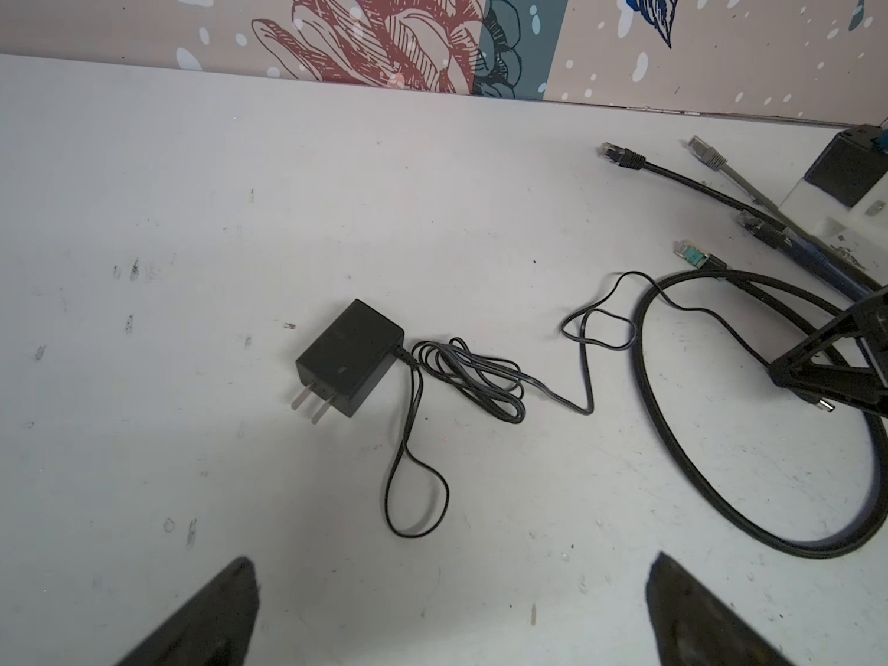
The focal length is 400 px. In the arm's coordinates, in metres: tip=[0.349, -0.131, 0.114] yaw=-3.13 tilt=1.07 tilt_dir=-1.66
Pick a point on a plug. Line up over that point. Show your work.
Plug: at (343, 365)
Spot straight below the gripper: (405, 605)
Offset right in the picture ≈ -0.039 m
Offset up in the picture ≈ 0.096 m
Picture right, in the arm's axes = (cos(yaw), sin(yaw)) = (cos(-3.13), sin(-3.13)) = (-1.000, -0.012)
Picture up, in the arm's axes = (-sin(yaw), cos(yaw)) = (0.012, -1.000)
Move = offset right * picture right + offset up * picture up = -0.039 * (-1.000, -0.012) + 0.096 * (0.012, -1.000) = (0.040, -0.096) m
Target = tip + move = (0.349, -0.131) + (0.040, -0.096) = (0.389, -0.227) m
Length of the move = sqrt(0.040^2 + (-0.096)^2) = 0.104 m
Lined up before the move (within 0.02 m)? 0.104 >= 0.02, so no
